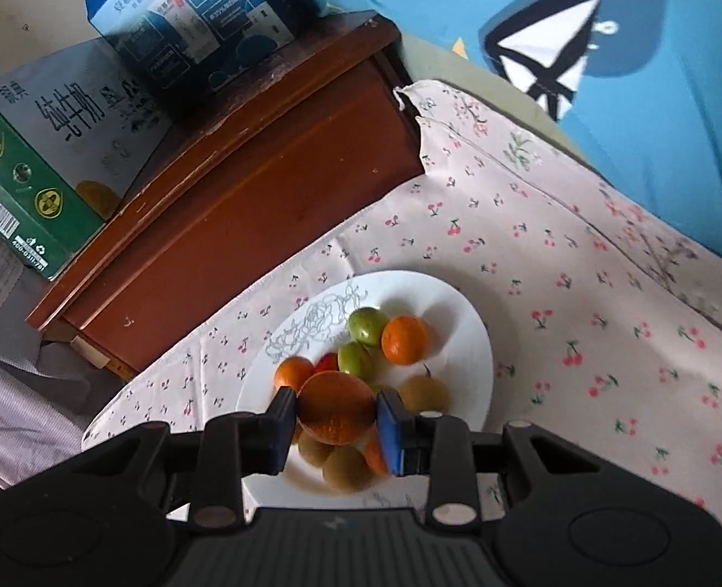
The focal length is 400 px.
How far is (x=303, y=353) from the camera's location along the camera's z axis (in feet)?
1.087

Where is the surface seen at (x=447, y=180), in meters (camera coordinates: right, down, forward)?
(0.083, -0.107, 0.373)

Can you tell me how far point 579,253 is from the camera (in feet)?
0.785

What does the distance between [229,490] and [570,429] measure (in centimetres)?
19.6

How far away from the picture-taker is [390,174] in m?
0.402

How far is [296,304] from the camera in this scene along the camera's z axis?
0.385 m

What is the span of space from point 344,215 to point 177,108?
346mm

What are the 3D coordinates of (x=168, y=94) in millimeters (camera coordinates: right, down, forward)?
(-284, -302, 508)

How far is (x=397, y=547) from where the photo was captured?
49mm

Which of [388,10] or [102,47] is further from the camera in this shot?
[102,47]

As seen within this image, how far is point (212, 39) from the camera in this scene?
17.41 inches

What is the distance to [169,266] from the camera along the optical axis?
1.267ft

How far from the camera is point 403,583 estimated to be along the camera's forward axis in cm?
4.2

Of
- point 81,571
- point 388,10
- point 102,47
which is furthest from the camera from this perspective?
point 102,47

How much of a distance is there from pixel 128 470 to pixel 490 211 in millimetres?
319

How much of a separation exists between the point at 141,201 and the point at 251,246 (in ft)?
0.407

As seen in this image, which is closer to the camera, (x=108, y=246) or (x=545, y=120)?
(x=545, y=120)

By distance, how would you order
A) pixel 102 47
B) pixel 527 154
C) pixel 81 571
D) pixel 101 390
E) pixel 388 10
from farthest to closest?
pixel 101 390 > pixel 102 47 > pixel 388 10 > pixel 527 154 > pixel 81 571

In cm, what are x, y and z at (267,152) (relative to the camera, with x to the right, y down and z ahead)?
(-8.4, -12.9, 34.9)

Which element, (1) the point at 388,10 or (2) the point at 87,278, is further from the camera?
(2) the point at 87,278

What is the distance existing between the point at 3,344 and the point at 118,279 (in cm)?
34.3

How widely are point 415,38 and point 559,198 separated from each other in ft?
0.562

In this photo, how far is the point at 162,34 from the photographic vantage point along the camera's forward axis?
1.411 feet
